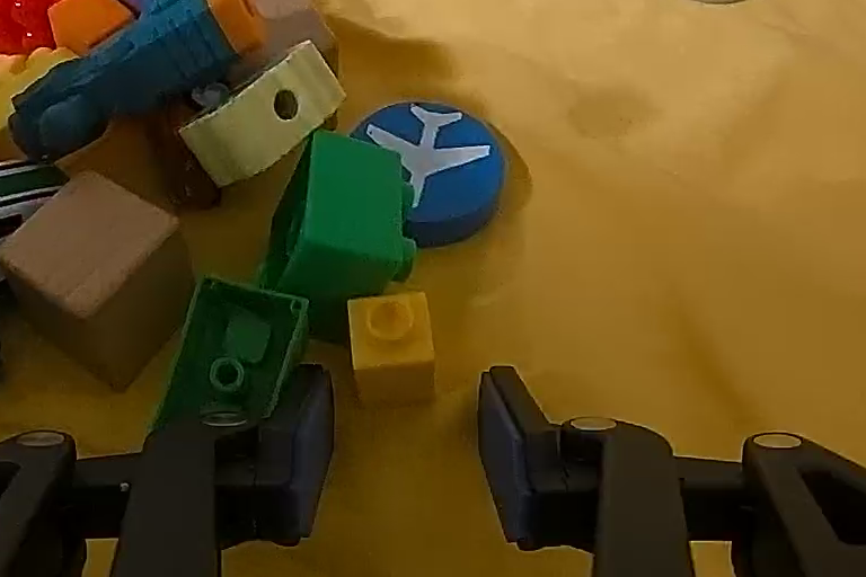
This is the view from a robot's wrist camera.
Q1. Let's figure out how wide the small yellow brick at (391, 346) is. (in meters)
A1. I'd put it at 0.015 m.

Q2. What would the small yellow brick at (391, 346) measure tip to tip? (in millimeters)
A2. It's 22 mm long.

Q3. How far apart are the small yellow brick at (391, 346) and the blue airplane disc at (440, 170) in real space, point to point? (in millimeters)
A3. My estimate is 55 mm.

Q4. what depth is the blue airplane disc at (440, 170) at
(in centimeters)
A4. It's roughly 19.7 cm from the lens.

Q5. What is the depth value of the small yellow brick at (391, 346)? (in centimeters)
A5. It's 15.5 cm away.

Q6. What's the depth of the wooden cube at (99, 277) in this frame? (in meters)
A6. 0.155 m from the camera.

